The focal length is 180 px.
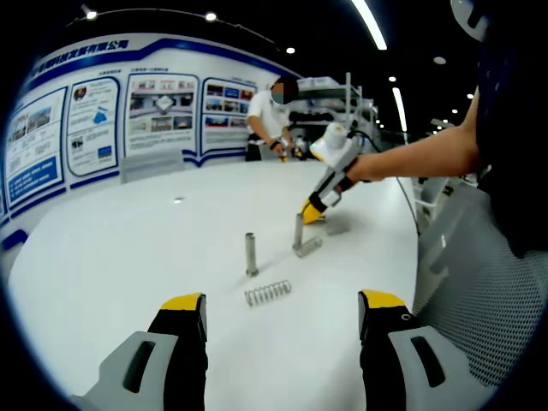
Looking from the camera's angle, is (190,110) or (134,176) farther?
(190,110)

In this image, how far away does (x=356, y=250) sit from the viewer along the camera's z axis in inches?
11.25

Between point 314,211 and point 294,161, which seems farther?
point 294,161

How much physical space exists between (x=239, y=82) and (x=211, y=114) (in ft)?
2.32

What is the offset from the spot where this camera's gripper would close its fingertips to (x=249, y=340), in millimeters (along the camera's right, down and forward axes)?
(-31, 63, 21)

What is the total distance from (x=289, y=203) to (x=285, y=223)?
0.13m

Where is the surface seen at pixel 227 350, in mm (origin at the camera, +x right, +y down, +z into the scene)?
(-46, 126, 123)

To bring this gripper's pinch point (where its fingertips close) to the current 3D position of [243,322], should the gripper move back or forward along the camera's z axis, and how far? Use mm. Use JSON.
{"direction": "forward", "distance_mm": 41}

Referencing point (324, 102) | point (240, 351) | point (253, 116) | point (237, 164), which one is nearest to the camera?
point (240, 351)

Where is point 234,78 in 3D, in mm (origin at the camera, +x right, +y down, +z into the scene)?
(-656, -1938, 2106)

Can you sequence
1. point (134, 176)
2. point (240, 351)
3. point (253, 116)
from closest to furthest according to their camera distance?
point (240, 351) < point (134, 176) < point (253, 116)

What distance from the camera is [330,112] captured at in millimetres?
2209

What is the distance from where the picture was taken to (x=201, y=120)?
202.6 cm

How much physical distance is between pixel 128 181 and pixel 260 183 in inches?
31.35

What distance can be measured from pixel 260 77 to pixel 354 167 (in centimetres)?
304.0

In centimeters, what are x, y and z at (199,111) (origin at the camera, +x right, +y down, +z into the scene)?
(-103.4, -127.7, 194.9)

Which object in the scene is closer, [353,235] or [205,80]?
[353,235]

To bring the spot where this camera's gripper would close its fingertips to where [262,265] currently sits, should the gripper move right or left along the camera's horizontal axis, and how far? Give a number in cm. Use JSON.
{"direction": "left", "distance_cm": 2.6}

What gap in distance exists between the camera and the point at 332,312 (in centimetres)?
16.9

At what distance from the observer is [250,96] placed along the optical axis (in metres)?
2.45

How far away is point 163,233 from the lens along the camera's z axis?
30.4cm

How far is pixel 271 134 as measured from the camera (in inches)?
60.85

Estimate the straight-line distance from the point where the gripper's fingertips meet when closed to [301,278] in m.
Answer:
0.12

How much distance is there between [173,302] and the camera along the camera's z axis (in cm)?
8.5

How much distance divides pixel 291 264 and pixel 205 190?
1.482ft

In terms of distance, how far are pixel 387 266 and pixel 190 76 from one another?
2605 millimetres

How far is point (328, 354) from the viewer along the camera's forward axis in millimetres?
122
